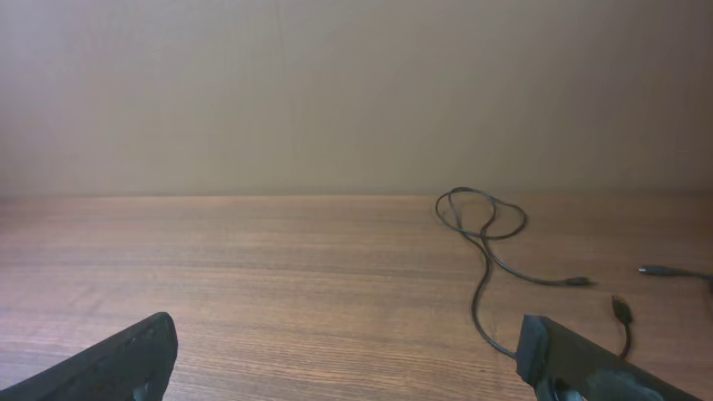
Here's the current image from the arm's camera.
measured depth of the spot at column 569, row 95: 52.6 centimeters
straight-line distance the spot at column 592, row 304 to the spot at column 176, row 309: 43.6 centimeters
range the spot at column 290, row 168 to the spot at column 384, row 307: 36.0 centimeters
farther from camera (the spot at column 290, row 168 vs the spot at column 384, row 307): The spot at column 290, row 168
camera range to the spot at column 592, row 304: 35.3 centimeters
